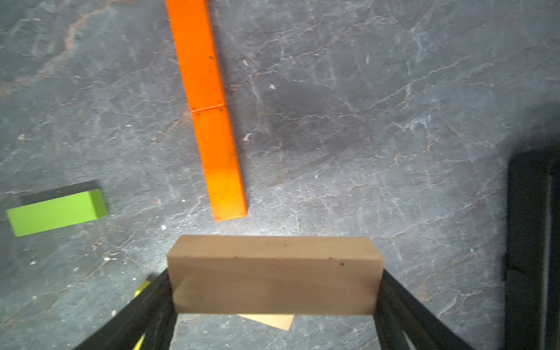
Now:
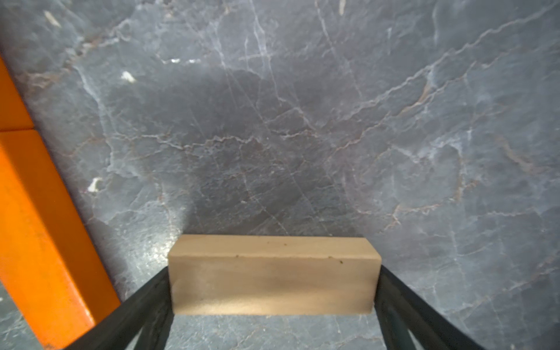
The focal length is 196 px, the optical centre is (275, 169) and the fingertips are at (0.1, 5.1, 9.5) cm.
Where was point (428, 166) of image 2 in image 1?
[410, 132]
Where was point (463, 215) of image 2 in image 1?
[431, 160]
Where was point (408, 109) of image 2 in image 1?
[398, 104]
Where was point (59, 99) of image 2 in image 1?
[240, 95]
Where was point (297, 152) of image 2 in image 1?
[346, 124]
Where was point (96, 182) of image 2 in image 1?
[248, 135]
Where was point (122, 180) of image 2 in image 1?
[261, 135]
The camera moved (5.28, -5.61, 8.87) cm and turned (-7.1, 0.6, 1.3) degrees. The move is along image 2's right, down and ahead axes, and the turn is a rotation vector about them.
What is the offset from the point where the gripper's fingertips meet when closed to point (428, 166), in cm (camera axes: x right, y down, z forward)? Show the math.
Match in image 1: (410, 132)
Lens distortion: small, but non-square pixels can throw off triangulation
Depth ≈ 9.1 cm
Right of the camera = (x - centre x) × depth / focal length = (428 - 275) × 9.1 / 196 = 7.1 cm
Down from the camera = (y - centre y) × depth / focal length = (166 - 169) × 9.1 / 196 = -0.1 cm
Offset = (right, down, depth) - fingertips = (7.1, -0.1, 9.1) - (0.1, 5.1, 9.5) = (7.0, -5.2, -0.4) cm
Between the fingers? no
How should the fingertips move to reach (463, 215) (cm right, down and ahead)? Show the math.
Match in image 1: (431, 160)
Lens distortion: small
Corrected for the turn = (431, 160) rotated by (7.1, -0.6, -1.3) degrees = (429, 132)
Parallax in y = 132 - 215 = -83 px
Pixels from centre = 132 - 169 = -37 px
Depth = (focal length × move down - pixels from centre × move ahead) / parallax = (196 × (-5.61) - (-37) × 8.87) / (-83) = (-1099.56 - (-328.19)) / (-83) = -771.37 / (-83) = 9.3 cm
Right of the camera = (x - centre x) × depth / focal length = (463 - 275) × 9.3 / 196 = 8.9 cm
Down from the camera = (y - centre y) × depth / focal length = (215 - 169) × 9.3 / 196 = 2.2 cm
Offset = (right, down, depth) - fingertips = (8.9, 2.2, 9.3) - (0.1, 5.1, 9.5) = (8.8, -2.9, -0.2) cm
Between the fingers? no
